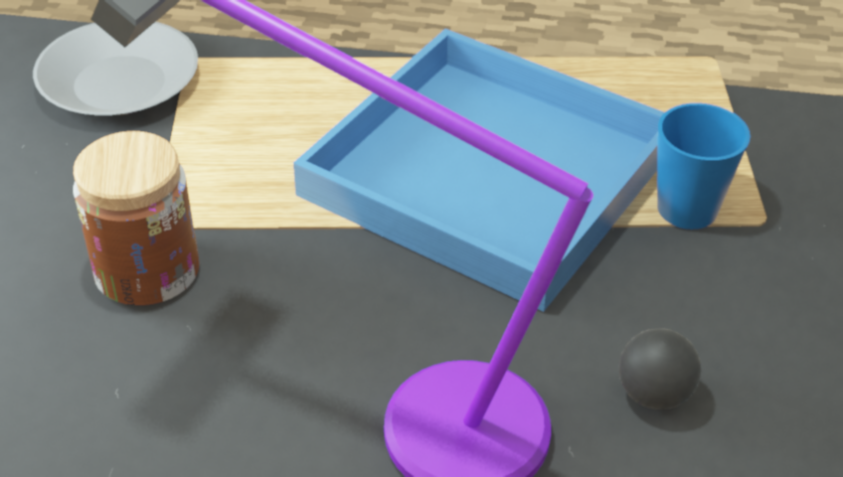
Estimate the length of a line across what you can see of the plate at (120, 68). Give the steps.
Real span ≈ 14.5 cm
Endpoints: (34, 70), (196, 67)
Span in pixels = √((196 − 34)² + (70 − 67)²) = 162 px
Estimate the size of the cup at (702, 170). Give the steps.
Real span ≈ 10.0 cm
Endpoints: (701, 228), (704, 104)
Span in pixels = √((704 − 701)² + (228 − 104)²) = 124 px
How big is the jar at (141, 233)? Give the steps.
Real span ≈ 13.0 cm
Endpoints: (117, 133), (158, 302)
Span in pixels = √((158 − 117)² + (302 − 133)²) = 174 px
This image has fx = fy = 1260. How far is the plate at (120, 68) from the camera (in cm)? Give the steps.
Depth = focal length × real span / span in pixels = 1260 × 14.5 / 162 = 112.8 cm
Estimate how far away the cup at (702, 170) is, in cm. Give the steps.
Depth = focal length × real span / span in pixels = 1260 × 10.0 / 124 = 101.6 cm
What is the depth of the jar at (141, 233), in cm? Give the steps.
Depth = focal length × real span / span in pixels = 1260 × 13.0 / 174 = 94.1 cm
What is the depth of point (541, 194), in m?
1.050
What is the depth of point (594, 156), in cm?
108.6
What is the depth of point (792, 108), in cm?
114.6
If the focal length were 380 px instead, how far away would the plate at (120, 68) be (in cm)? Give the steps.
Depth = focal length × real span / span in pixels = 380 × 14.5 / 162 = 34.0 cm
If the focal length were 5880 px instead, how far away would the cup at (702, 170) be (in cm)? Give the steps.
Depth = focal length × real span / span in pixels = 5880 × 10.0 / 124 = 474.2 cm
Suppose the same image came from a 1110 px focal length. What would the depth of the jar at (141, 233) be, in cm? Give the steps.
Depth = focal length × real span / span in pixels = 1110 × 13.0 / 174 = 82.9 cm
